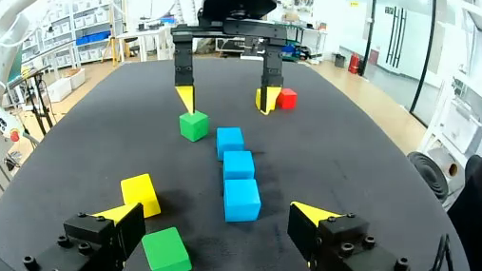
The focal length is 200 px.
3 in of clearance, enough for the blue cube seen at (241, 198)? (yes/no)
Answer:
yes
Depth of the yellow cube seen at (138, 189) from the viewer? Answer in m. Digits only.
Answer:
0.167
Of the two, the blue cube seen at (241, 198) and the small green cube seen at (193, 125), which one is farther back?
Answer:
small green cube
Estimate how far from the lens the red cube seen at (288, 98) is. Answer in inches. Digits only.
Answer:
14.3
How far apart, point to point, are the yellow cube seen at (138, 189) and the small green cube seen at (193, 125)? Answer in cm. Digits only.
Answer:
12.2
